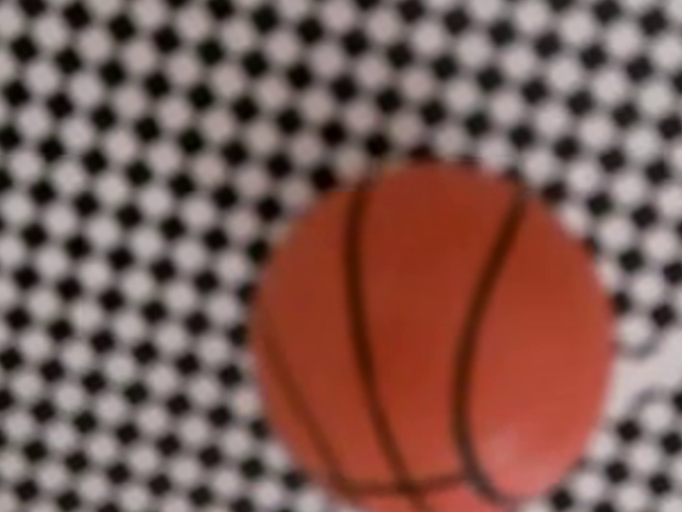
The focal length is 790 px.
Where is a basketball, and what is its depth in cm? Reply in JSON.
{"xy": [435, 324], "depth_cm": 11.1}
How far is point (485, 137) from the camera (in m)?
0.17
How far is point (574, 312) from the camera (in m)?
0.12
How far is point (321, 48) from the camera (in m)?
0.17
